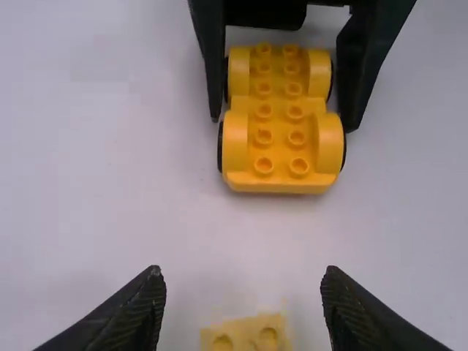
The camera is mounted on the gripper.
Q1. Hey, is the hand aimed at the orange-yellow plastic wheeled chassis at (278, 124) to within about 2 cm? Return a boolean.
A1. false

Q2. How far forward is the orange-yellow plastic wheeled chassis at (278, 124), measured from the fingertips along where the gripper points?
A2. 6.8 cm

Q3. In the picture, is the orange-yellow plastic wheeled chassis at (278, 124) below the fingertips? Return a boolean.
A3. false

